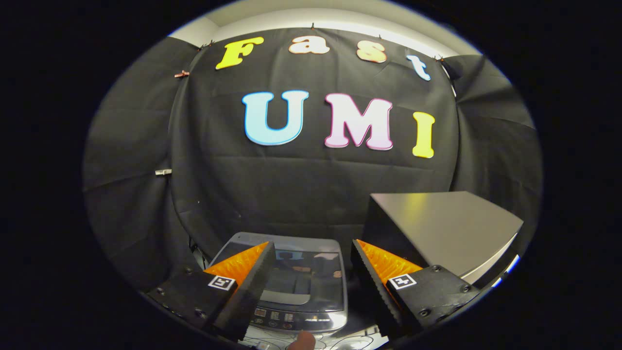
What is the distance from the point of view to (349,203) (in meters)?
0.795

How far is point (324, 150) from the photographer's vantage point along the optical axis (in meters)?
0.737

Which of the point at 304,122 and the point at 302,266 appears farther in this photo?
the point at 304,122

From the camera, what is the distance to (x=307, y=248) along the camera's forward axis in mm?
438

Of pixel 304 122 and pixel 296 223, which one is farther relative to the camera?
pixel 296 223

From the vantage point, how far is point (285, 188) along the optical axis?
758 mm

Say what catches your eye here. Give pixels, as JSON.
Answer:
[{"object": "small top-loading washing machine", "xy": [297, 286]}, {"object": "dark table", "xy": [447, 229]}]

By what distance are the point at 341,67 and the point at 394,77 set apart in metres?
0.322

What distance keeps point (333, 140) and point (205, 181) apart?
0.714m

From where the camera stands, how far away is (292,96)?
0.661 m

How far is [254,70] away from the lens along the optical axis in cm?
59.5

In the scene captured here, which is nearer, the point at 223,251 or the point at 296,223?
the point at 223,251

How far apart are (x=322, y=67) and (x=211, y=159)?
0.798m

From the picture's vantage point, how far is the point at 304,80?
64.3 centimetres

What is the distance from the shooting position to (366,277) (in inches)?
3.58

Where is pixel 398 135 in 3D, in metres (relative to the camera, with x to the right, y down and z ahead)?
(0.446, -0.278, 0.729)

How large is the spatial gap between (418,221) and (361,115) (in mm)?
657

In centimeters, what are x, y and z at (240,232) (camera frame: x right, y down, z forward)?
(-25.8, 20.3, 48.6)
